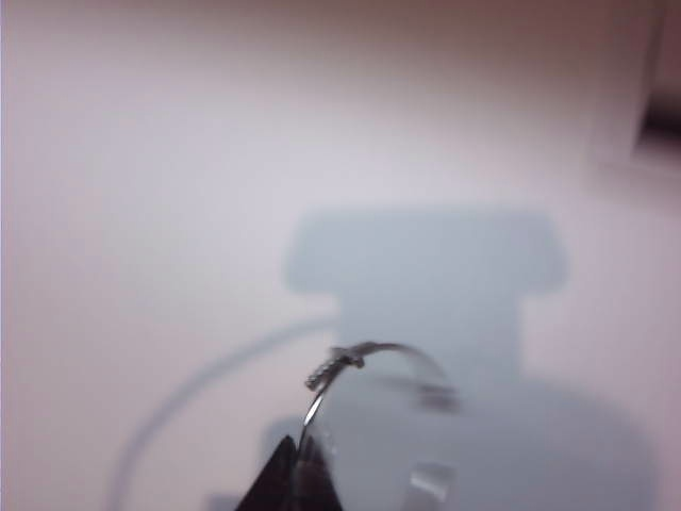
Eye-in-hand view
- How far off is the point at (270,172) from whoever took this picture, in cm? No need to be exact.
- 16 cm
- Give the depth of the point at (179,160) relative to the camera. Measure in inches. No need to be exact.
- 6 in
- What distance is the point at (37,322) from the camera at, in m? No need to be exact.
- 0.16 m
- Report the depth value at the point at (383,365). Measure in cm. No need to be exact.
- 15 cm
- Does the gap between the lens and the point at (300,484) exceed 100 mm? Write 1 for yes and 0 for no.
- 0
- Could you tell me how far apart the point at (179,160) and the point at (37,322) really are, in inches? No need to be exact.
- 3 in
